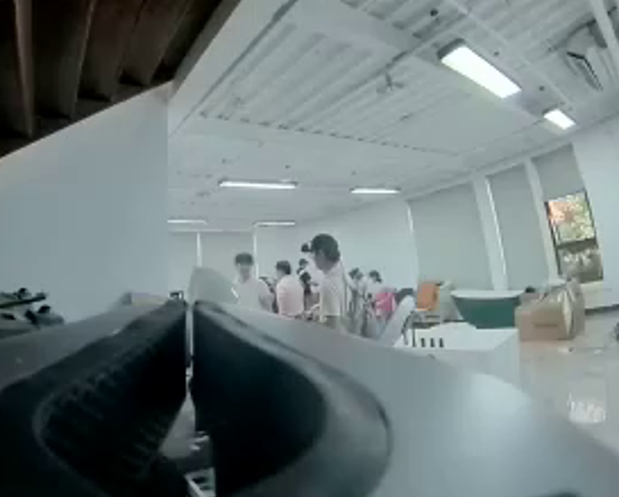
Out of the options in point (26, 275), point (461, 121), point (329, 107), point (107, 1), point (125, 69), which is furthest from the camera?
point (461, 121)

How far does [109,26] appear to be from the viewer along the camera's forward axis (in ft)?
3.409

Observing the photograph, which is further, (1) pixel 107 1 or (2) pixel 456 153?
(2) pixel 456 153

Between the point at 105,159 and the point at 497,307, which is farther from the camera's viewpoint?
the point at 497,307

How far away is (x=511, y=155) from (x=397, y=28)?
434.1cm

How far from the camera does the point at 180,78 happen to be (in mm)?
1853

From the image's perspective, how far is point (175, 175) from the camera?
4357 millimetres

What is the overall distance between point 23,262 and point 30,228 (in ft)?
0.611

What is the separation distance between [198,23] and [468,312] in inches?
220.88

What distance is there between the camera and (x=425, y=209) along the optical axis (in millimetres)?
6309

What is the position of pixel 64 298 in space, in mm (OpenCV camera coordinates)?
(-1246, 344, 1564)

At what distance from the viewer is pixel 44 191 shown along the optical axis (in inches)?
57.54

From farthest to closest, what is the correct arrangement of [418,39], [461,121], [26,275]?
[461,121] → [418,39] → [26,275]

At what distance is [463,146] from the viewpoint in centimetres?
498.0

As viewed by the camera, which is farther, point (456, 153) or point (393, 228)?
point (393, 228)

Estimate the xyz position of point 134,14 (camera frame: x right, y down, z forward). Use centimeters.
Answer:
(-65.9, -91.3, 101.7)

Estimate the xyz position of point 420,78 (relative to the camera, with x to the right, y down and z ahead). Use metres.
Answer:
(1.029, -1.376, 2.787)

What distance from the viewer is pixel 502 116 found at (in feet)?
13.249

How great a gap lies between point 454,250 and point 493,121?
240.0 centimetres

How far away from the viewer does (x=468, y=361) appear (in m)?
3.103

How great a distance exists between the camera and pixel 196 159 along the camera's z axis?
3.883 m

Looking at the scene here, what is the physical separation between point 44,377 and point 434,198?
657.8 cm

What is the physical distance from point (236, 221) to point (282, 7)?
556.0cm
